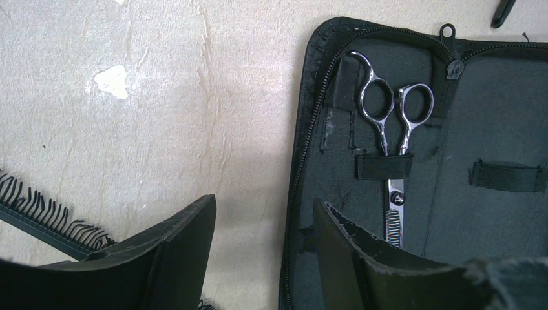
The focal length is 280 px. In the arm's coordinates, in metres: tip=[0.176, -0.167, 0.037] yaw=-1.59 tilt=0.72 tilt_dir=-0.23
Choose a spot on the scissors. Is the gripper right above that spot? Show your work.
Scissors: pixel (394, 184)
Going straight down, the gripper lands at: (257, 189)
Error right in the image ~ 0.091 m
Error up in the image ~ 0.002 m
Image right, in the arm's axes = (cos(yaw), sin(yaw)) = (cos(-1.59), sin(-1.59)) = (-0.019, -1.000)
Image up, in the arm's axes = (-sin(yaw), cos(yaw)) = (1.000, -0.019)
Move = error right * image right + error up * image up = 0.091 * (-0.019, -1.000) + 0.002 * (1.000, -0.019) = (0.000, -0.091) m
Goal = tip + move = (0.176, -0.167) + (0.000, -0.091) = (0.176, -0.258) m
Distance to move = sqrt(0.000**2 + (-0.091)**2) = 0.091 m
Lined up (within 0.02 m)? 0.091 >= 0.02, so no
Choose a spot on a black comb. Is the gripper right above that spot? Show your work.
Black comb: pixel (39, 217)
Going straight down, the gripper lands at: (257, 189)
Error right in the image ~ -0.123 m
Error up in the image ~ -0.011 m
Image right, in the arm's axes = (cos(yaw), sin(yaw)) = (cos(-1.59), sin(-1.59)) = (-0.019, -1.000)
Image up, in the arm's axes = (-sin(yaw), cos(yaw)) = (1.000, -0.019)
Move = error right * image right + error up * image up = -0.123 * (-0.019, -1.000) + (-0.011) * (1.000, -0.019) = (-0.009, 0.123) m
Goal = tip + move = (0.176, -0.167) + (-0.009, 0.123) = (0.167, -0.044) m
Distance to move = sqrt((-0.009)**2 + 0.123**2) = 0.123 m
Lined up (within 0.02 m)? 0.123 >= 0.02, so no
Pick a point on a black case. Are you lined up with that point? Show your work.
Black case: pixel (476, 210)
Going straight down, the gripper lands at: (257, 189)
Error right in the image ~ 0.155 m
Error up in the image ~ -0.019 m
Image right, in the arm's axes = (cos(yaw), sin(yaw)) = (cos(-1.59), sin(-1.59)) = (-0.019, -1.000)
Image up, in the arm's axes = (-sin(yaw), cos(yaw)) = (1.000, -0.019)
Move = error right * image right + error up * image up = 0.155 * (-0.019, -1.000) + (-0.019) * (1.000, -0.019) = (-0.022, -0.155) m
Goal = tip + move = (0.176, -0.167) + (-0.022, -0.155) = (0.154, -0.322) m
Distance to move = sqrt((-0.022)**2 + (-0.155)**2) = 0.157 m
Lined up (within 0.02 m)? 0.157 >= 0.02, so no
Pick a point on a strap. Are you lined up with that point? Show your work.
Strap: pixel (495, 177)
Going straight down, the gripper lands at: (257, 189)
Error right in the image ~ 0.159 m
Error up in the image ~ 0.006 m
Image right, in the arm's axes = (cos(yaw), sin(yaw)) = (cos(-1.59), sin(-1.59)) = (-0.019, -1.000)
Image up, in the arm's axes = (-sin(yaw), cos(yaw)) = (1.000, -0.019)
Move = error right * image right + error up * image up = 0.159 * (-0.019, -1.000) + 0.006 * (1.000, -0.019) = (0.003, -0.159) m
Goal = tip + move = (0.176, -0.167) + (0.003, -0.159) = (0.179, -0.326) m
Distance to move = sqrt(0.003**2 + (-0.159)**2) = 0.159 m
Lined up (within 0.02 m)? 0.159 >= 0.02, so no
